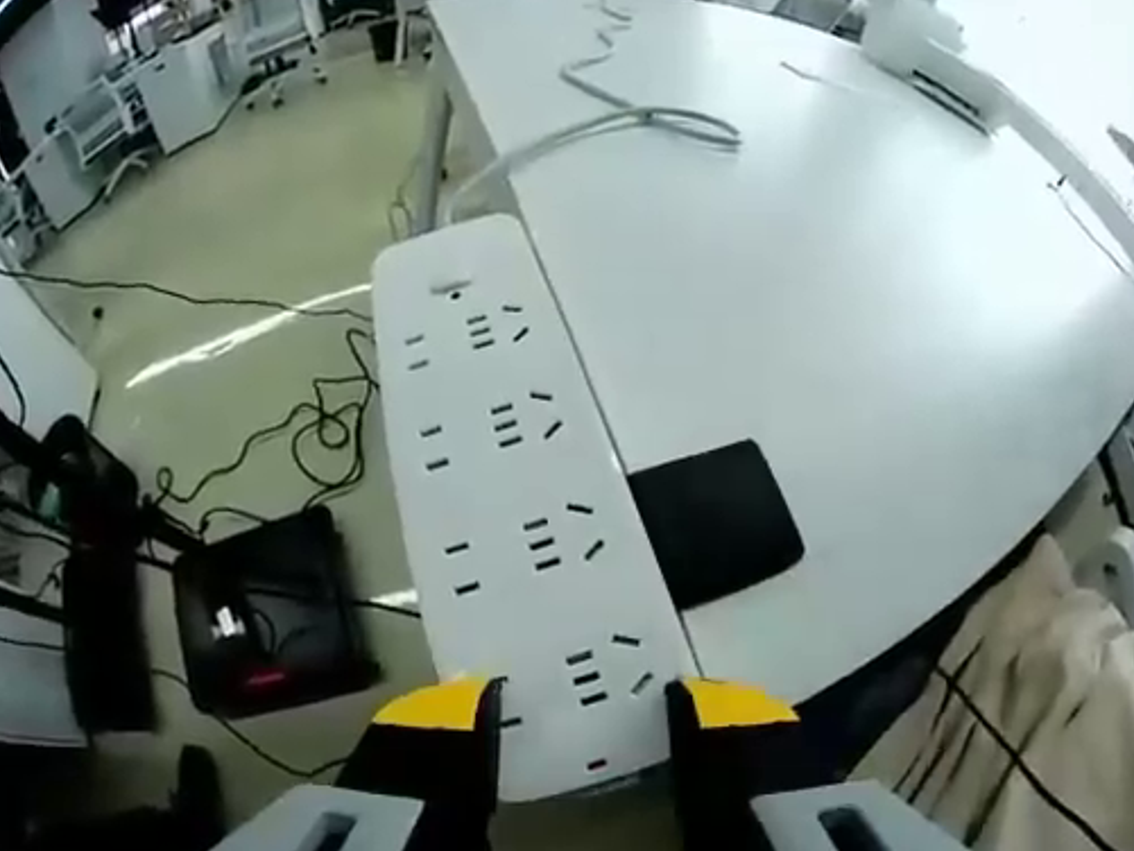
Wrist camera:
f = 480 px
For the white power strip at pixel (517, 510), the width is 74 millimeters.
Depth comparison of the dark box at pixel (270, 625) and the white power strip at pixel (517, 510): the farther is the dark box.
The range from the camera to the white worktop at pixel (886, 349) is 206 millimeters.
